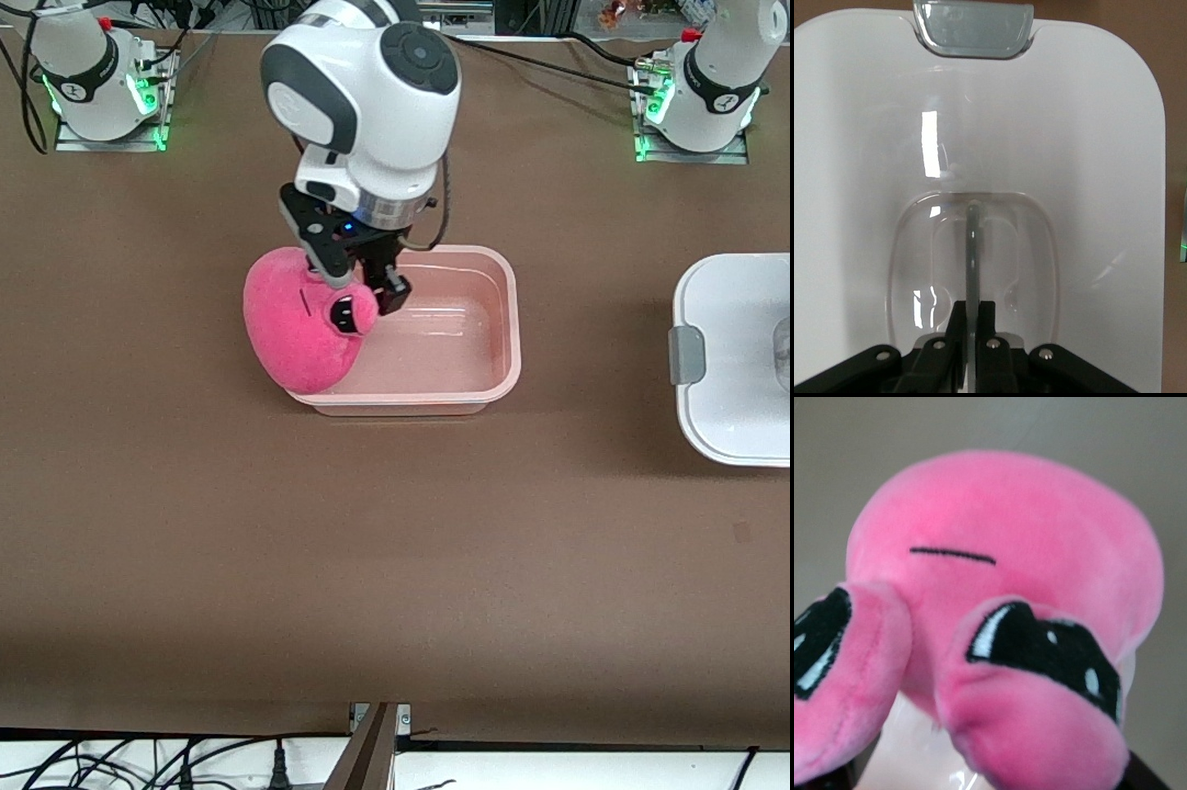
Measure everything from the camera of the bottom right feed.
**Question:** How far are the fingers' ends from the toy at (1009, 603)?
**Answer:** 77 mm

